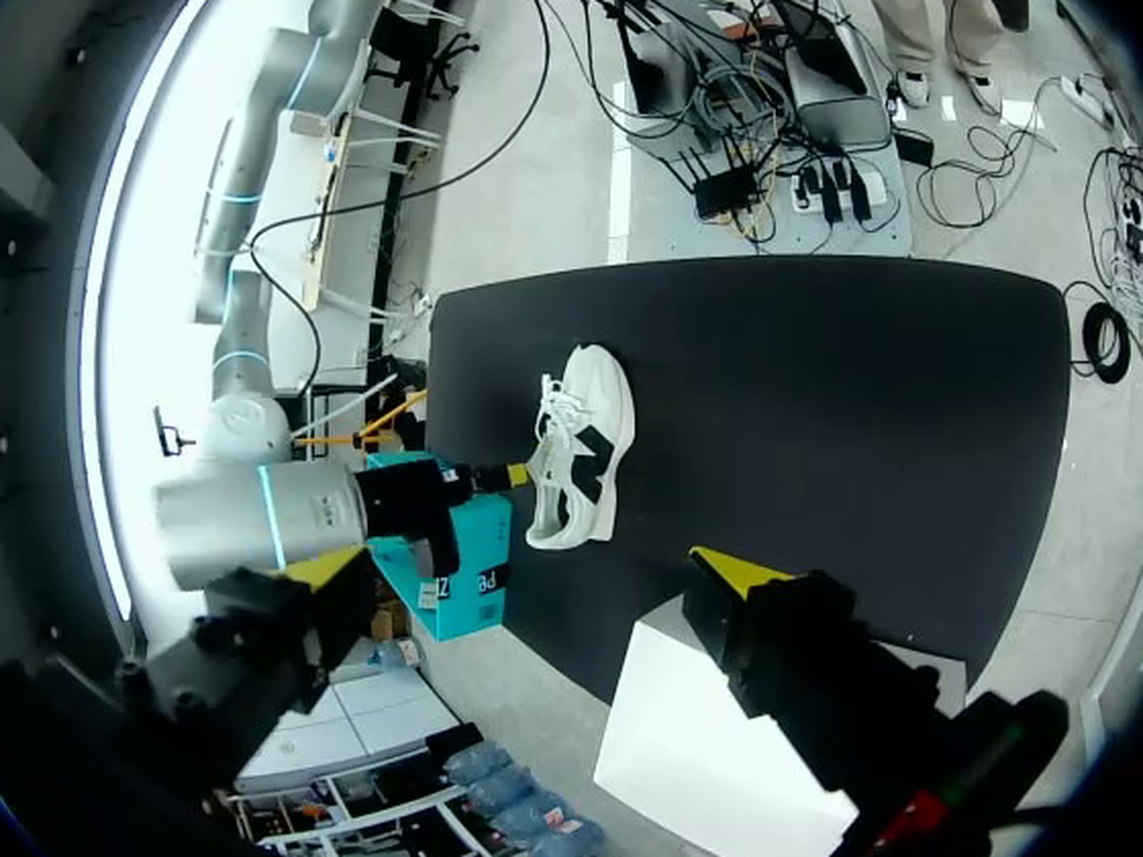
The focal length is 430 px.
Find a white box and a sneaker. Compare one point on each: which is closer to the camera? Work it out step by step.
White box: at (721, 749), depth ≈ 29.1 cm
Sneaker: at (578, 447), depth ≈ 54.8 cm
Depths: 29.1 < 54.8
Closer to the camera: white box
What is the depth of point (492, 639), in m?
2.240
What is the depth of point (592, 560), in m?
0.637
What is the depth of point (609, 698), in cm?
59.5
